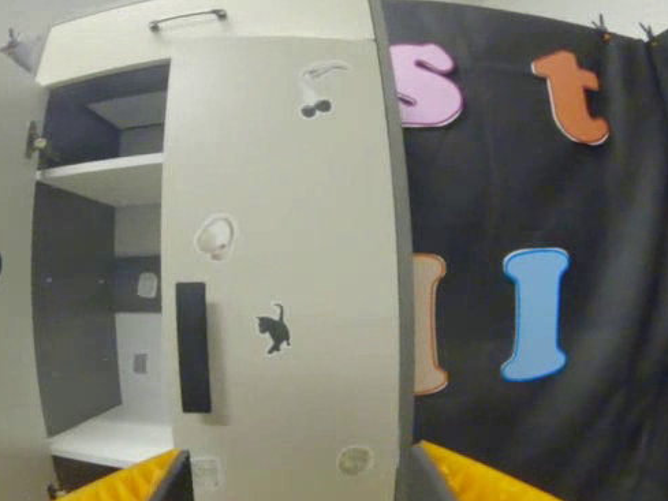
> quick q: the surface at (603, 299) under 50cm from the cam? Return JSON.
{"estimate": false}
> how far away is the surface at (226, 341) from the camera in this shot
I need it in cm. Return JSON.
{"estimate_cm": 48.5}
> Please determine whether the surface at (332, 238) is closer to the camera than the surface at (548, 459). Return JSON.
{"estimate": true}
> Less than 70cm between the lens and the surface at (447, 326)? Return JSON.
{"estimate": false}
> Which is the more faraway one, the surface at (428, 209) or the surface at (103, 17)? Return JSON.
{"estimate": "surface at (428, 209)"}
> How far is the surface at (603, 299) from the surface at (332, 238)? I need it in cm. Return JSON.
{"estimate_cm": 72.0}
